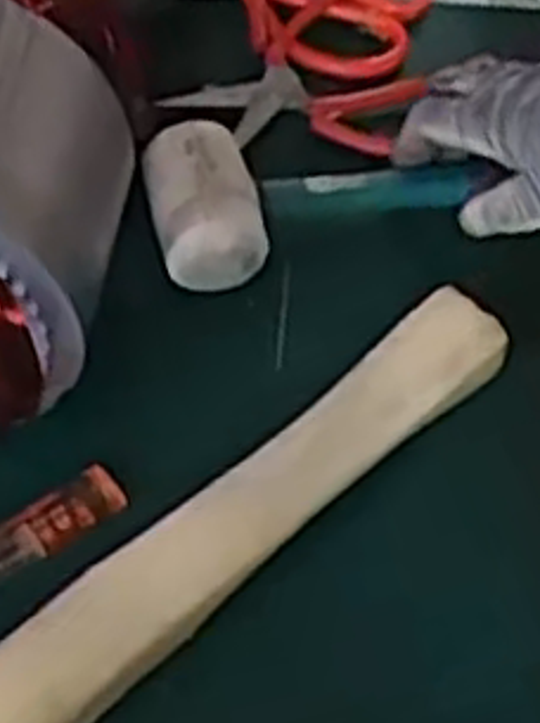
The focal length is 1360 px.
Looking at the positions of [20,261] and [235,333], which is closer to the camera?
[20,261]

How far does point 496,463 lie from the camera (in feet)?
1.952

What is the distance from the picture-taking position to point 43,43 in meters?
0.516

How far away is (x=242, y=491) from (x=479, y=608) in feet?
0.365

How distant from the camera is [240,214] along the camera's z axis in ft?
1.983

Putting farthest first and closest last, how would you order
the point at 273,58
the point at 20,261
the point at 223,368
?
the point at 273,58 > the point at 223,368 > the point at 20,261

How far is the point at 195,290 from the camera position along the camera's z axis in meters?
0.624

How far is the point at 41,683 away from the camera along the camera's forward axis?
1.585ft

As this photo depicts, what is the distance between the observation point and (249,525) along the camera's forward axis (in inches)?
21.14

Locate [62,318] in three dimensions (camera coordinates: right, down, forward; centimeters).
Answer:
(-7.8, -1.6, 51.0)

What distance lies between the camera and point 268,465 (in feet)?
1.821

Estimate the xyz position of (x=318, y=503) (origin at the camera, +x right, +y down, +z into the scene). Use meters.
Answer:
(0.020, 0.058, 0.552)

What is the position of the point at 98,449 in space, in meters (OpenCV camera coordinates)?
(-0.073, 0.037, 0.576)

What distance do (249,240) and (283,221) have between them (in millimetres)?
30

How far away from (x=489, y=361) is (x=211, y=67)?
0.243 metres

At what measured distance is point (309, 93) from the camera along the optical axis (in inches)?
27.30

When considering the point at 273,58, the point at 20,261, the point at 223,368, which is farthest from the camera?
the point at 273,58

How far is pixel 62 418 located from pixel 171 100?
0.649 feet

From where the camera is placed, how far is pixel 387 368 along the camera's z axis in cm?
58.8

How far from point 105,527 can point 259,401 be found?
0.105 m

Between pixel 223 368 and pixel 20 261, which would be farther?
pixel 223 368

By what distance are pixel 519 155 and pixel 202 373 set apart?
16.8 cm
